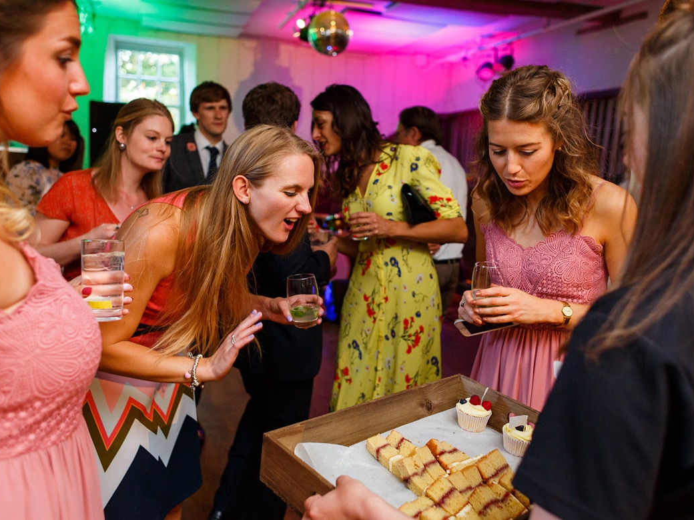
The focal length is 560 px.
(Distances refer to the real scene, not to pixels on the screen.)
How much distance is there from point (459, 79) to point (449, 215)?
22.4ft

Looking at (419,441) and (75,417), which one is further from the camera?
(419,441)

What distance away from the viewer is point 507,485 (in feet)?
3.92

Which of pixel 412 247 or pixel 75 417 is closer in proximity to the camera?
pixel 75 417

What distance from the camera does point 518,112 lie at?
171 centimetres

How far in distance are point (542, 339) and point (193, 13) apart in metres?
6.61

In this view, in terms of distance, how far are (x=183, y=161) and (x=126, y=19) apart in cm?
488

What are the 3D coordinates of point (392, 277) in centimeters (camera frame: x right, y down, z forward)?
(22, 9, 275)

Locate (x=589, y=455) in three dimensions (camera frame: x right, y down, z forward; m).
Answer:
(0.29, 0.24, 0.67)

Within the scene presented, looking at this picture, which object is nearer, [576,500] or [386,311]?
[576,500]

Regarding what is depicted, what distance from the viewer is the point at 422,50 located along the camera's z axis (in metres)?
8.78

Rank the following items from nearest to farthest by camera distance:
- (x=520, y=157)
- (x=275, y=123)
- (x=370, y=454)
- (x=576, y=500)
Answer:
(x=576, y=500), (x=370, y=454), (x=520, y=157), (x=275, y=123)

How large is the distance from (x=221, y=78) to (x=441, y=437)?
25.2 ft

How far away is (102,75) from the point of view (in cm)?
752

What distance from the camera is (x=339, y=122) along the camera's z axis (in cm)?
281

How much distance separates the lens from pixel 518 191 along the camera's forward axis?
71.0 inches

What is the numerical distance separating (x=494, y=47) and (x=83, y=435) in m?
7.79

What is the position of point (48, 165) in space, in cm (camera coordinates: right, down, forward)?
(-231, -73, 434)

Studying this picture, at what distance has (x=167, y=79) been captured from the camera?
26.4 feet

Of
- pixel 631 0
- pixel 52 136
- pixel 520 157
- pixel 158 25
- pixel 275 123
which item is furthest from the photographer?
pixel 158 25

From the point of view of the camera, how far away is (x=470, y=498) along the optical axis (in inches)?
45.9

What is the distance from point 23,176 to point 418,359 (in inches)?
121

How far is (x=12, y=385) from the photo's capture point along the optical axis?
97 centimetres
